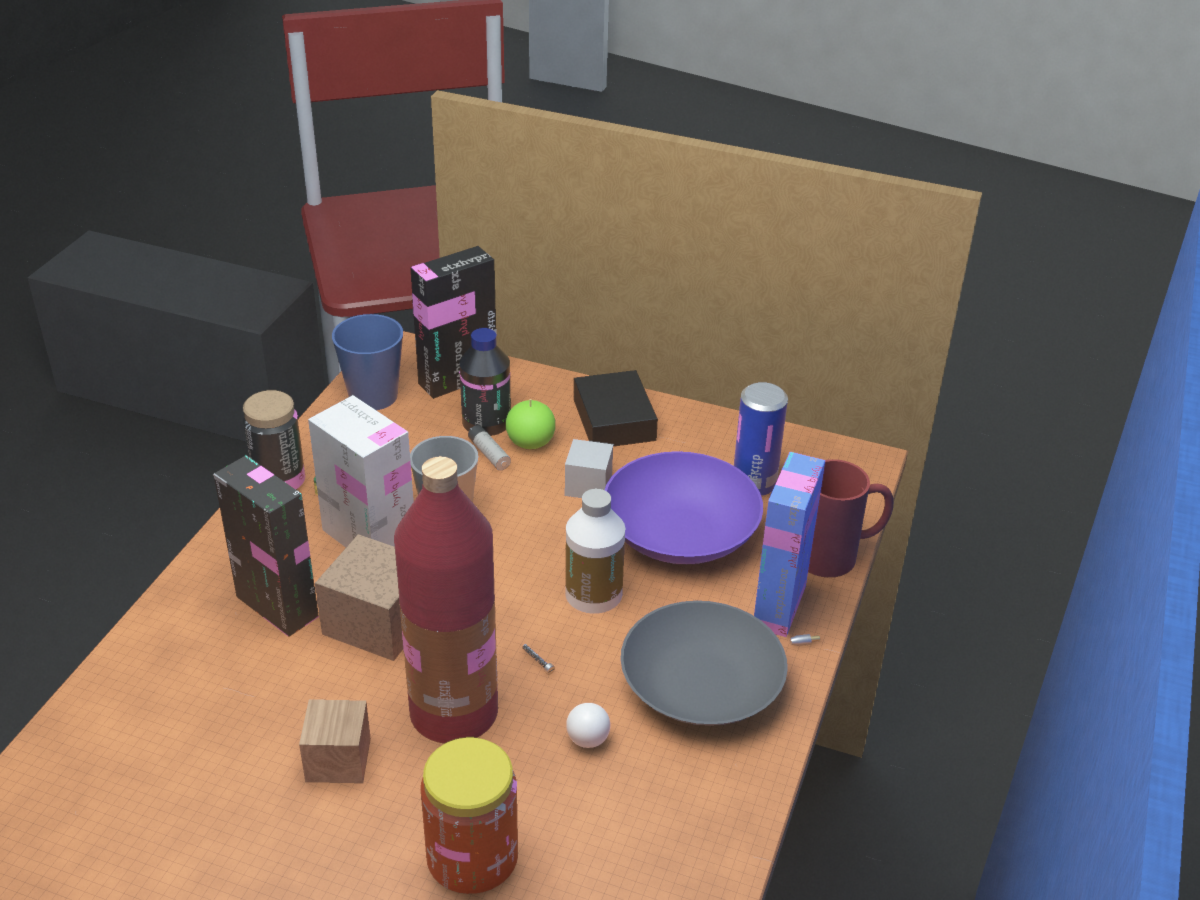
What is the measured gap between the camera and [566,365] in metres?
2.157

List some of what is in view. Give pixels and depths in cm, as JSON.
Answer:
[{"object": "jar", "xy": [470, 815], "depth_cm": 119.7}, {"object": "box", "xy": [360, 472], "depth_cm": 150.4}]

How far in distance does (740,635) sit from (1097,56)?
297.1cm

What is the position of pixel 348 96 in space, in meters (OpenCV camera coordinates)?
(-0.492, -0.692, 2.820)

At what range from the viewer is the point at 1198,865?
2.280 meters

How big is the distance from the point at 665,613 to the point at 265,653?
16.34 inches

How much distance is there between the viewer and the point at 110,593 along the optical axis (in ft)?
8.846

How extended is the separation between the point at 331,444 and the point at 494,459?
25.0 centimetres

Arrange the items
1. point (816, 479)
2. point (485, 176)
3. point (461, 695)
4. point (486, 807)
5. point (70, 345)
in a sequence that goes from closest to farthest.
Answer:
point (486, 807)
point (461, 695)
point (816, 479)
point (485, 176)
point (70, 345)

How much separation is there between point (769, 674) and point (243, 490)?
0.555 metres

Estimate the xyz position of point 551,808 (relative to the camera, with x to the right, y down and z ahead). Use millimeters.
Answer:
(-45, 334, 1341)

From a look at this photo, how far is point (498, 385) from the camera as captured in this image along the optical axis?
173.3 centimetres

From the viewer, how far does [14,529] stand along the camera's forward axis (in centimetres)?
282.8

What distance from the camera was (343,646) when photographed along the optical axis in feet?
4.903

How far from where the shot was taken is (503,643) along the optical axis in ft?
4.931

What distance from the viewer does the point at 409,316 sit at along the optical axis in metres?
3.447

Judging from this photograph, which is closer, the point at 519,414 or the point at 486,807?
the point at 486,807

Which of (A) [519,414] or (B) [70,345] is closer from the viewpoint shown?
(A) [519,414]
